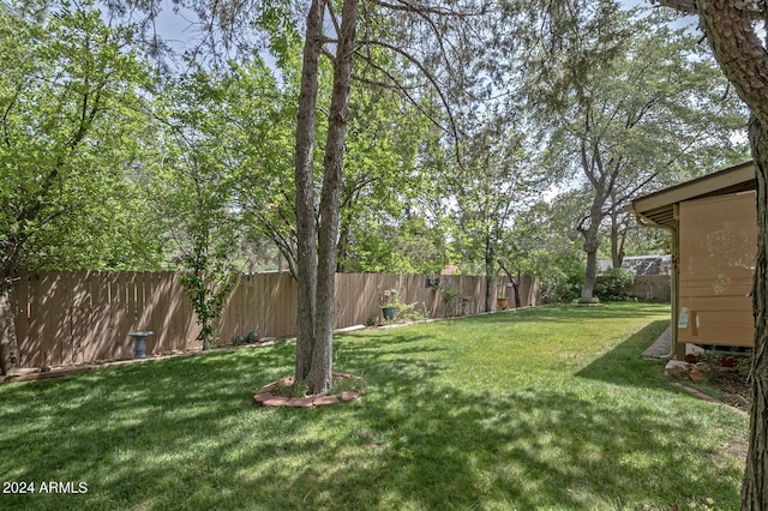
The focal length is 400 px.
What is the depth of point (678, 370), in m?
4.562
